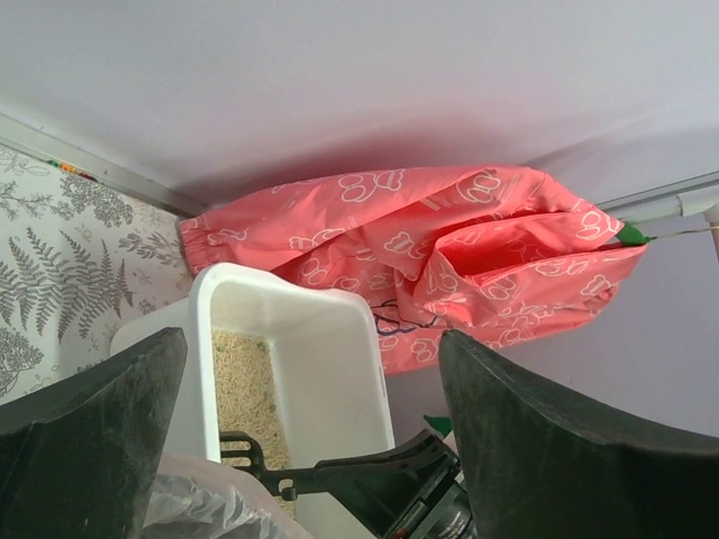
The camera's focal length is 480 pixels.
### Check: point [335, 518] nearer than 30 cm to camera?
No

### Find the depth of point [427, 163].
60 cm

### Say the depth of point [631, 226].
56 cm

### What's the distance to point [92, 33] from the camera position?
34 cm

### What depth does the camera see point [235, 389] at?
55 cm

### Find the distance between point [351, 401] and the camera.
59 cm

